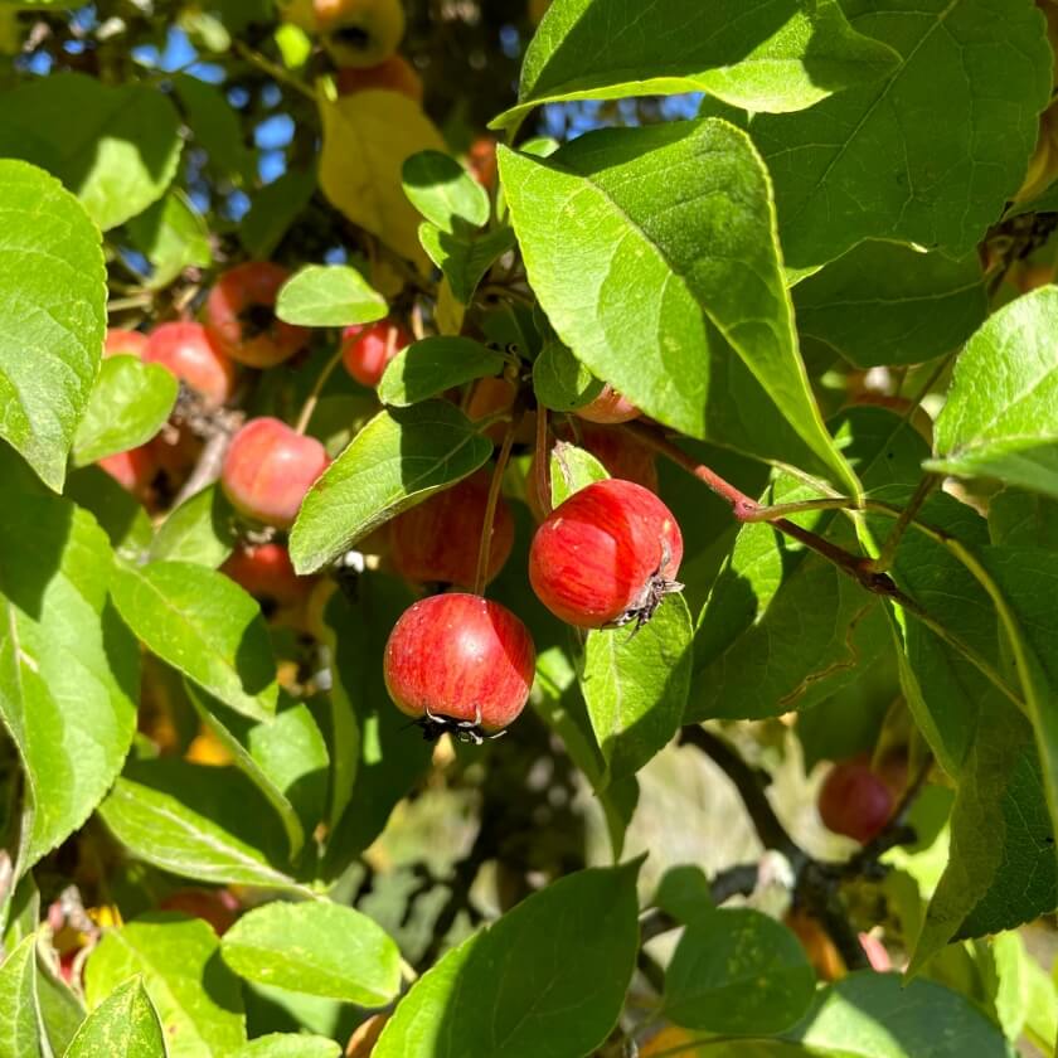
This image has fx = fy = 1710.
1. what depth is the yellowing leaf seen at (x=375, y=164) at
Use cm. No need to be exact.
about 41 cm
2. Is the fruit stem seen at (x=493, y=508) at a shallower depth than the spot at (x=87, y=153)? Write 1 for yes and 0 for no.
1
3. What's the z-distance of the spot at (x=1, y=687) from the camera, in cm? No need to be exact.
about 33 cm
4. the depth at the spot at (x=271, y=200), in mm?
about 458 mm
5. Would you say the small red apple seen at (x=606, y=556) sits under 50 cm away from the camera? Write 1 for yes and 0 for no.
1
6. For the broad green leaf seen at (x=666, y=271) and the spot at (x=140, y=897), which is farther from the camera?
the spot at (x=140, y=897)
